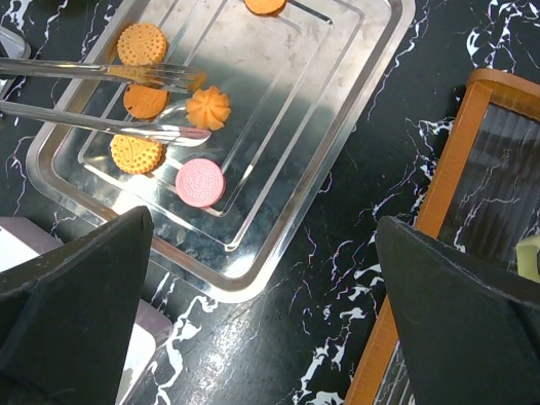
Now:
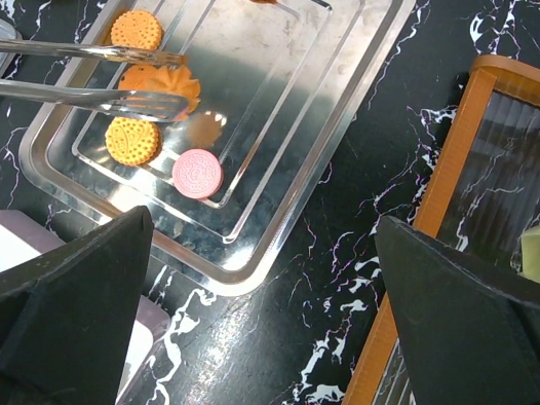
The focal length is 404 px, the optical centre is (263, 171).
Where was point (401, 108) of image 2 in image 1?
[400, 119]
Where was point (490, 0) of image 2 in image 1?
[486, 15]
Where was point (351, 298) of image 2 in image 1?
[350, 306]
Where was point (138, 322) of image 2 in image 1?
[139, 326]
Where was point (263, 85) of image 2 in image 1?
[265, 97]
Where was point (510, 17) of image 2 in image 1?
[506, 32]
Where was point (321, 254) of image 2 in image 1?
[321, 262]
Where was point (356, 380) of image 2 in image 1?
[355, 387]
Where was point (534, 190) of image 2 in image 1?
[530, 201]
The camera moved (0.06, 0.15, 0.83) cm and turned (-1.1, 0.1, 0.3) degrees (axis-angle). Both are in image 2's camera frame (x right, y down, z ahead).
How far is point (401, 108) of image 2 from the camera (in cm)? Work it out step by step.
Match in image 1: (400, 119)
Lens distortion: small
Without the rotation = (400, 119) rotated by (1.1, -0.1, -0.3) degrees = (399, 110)
Shift in x = 399 - 401 = -2 px, too small to triangulate
Depth ~ 37.1 cm
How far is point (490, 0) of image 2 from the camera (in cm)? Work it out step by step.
Match in image 1: (486, 15)
Lens distortion: small
Without the rotation = (486, 15) rotated by (1.1, -0.1, -0.3) degrees = (486, 5)
Shift in y = 5 - 0 = 5 px, too small to triangulate
Depth ~ 37.8 cm
